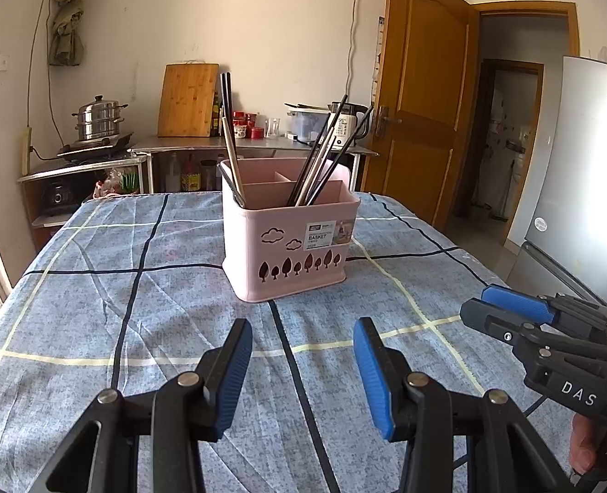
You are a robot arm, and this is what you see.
Operator: Can you measure point [146, 457] to point [507, 253]? (Unit: inches)
Robot: 120.1
Operator: From this vantage point, how far off is point [306, 115]? (Unit: inches)
Robot: 55.3
Operator: Check whether the distance from the camera to point [226, 327] exceeds 6 inches. (Y/N)
Robot: Y
Operator: point [526, 222] or point [173, 369] nearer to camera
Robot: point [173, 369]
Operator: How far does point [507, 253] lie from the point of view of this shot? (Unit: inches)
Robot: 90.3
Operator: So is point [146, 457] further from the camera than 9 inches, would you say? (Y/N)
Robot: N
